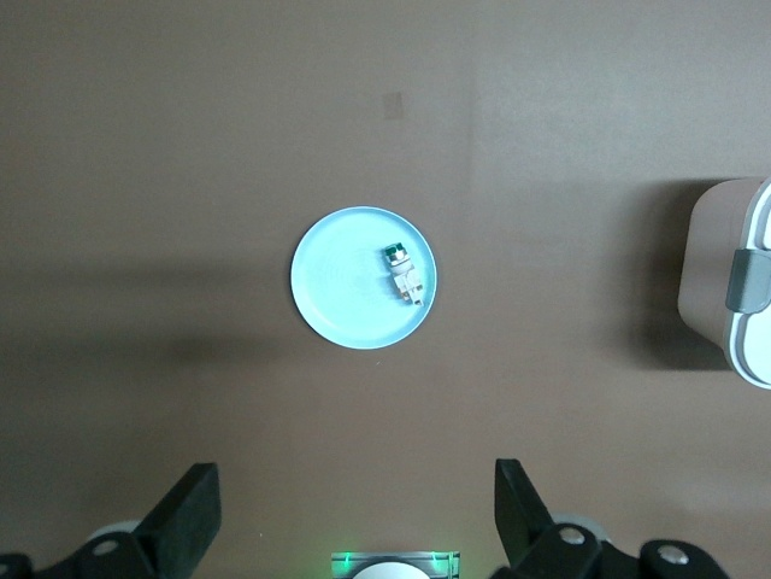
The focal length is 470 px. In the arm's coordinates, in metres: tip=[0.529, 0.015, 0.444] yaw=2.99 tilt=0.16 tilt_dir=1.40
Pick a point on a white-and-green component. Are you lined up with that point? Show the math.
White-and-green component: at (402, 273)
Where the gripper would land: (381, 257)
Gap right in the picture ~ 0.027 m
Gap up in the picture ~ -0.015 m
Picture right, in the arm's axes = (cos(yaw), sin(yaw)) = (cos(2.99), sin(2.99)) = (-0.989, 0.151)
Picture up, in the arm's axes = (-sin(yaw), cos(yaw)) = (-0.151, -0.989)
Move = gap right * picture right + gap up * picture up = 0.027 * (-0.989, 0.151) + (-0.015) * (-0.151, -0.989) = (-0.024, 0.019) m
Target = tip + move = (0.529, 0.015) + (-0.024, 0.019) = (0.505, 0.034) m
Length of the move = sqrt((-0.024)**2 + 0.019**2) = 0.031 m
Lined up (within 0.02 m)? 0.031 >= 0.02, so no
